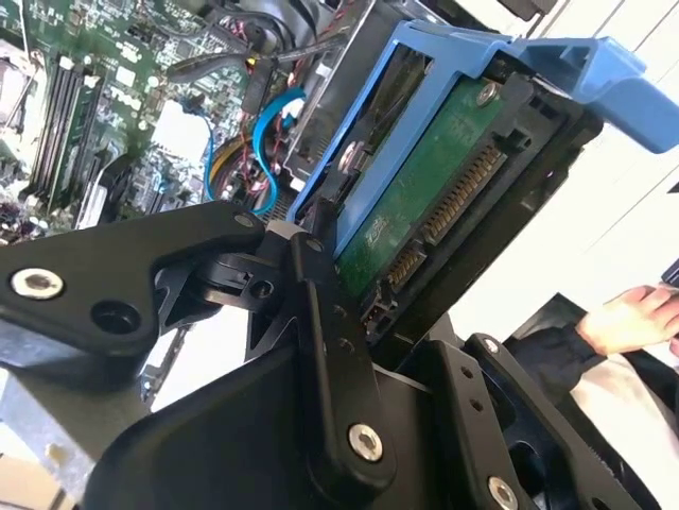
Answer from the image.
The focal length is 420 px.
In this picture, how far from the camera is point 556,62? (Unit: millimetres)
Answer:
Roughly 85 millimetres.
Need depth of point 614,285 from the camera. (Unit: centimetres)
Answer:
Depth: 60.7 centimetres.
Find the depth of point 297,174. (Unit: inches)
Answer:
Depth: 10.1 inches.
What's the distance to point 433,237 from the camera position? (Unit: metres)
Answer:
Close to 0.102 metres.
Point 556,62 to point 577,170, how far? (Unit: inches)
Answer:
15.0 inches or so.
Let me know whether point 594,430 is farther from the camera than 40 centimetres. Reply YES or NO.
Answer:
YES.
